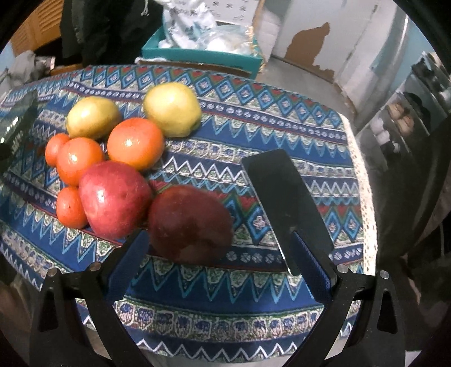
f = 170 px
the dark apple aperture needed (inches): 2.7
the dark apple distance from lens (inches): 4.8
